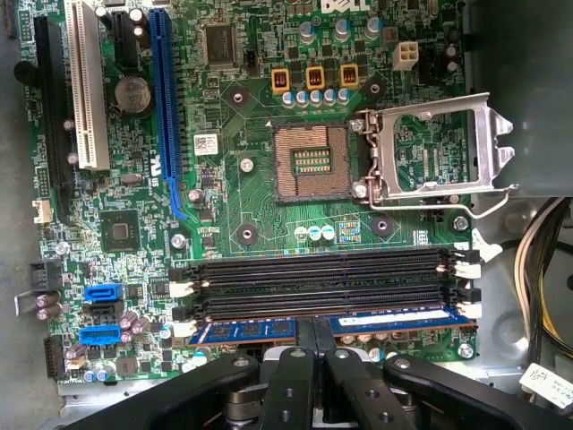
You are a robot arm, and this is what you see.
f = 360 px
The ram @ [394, 320] is how far from the camera?

around 17.4 centimetres

The point at [112, 141] is how far from the camera?

around 19.6 centimetres

The point at [200, 77] is how far from the camera?

around 19.3 centimetres

The point at [540, 56] is how far from the camera?

around 14.7 centimetres

The point at [429, 171] is how far from the camera?

around 19.3 centimetres

